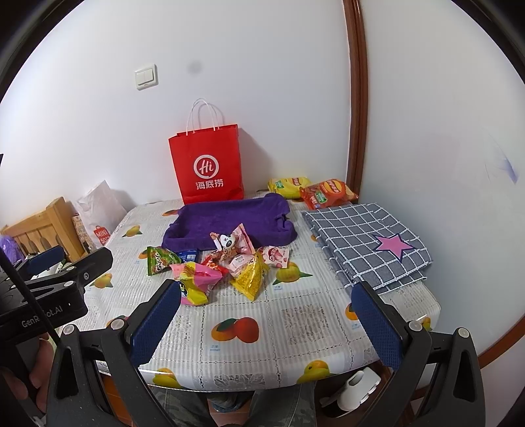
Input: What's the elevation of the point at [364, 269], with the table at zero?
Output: 0.034 metres
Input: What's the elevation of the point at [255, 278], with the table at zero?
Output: 0.034 metres
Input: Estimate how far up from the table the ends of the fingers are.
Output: 0.219 metres
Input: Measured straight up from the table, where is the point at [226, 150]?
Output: 0.195 metres
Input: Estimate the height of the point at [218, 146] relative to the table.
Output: 0.212 metres
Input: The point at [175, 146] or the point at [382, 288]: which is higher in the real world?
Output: The point at [175, 146]
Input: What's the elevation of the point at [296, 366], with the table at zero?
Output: 0.000 metres
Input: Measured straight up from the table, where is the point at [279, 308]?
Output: 0.000 metres
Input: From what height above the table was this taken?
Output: 0.319 metres
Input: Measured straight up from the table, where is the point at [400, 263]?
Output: 0.032 metres
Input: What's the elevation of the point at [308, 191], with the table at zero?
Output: 0.050 metres
